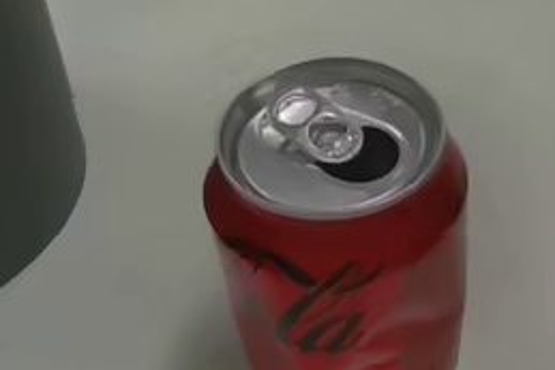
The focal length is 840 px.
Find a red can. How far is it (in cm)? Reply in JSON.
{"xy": [339, 227], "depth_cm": 19.0}
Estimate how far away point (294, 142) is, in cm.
20.2
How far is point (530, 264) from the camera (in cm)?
33.2
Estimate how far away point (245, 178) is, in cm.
19.6
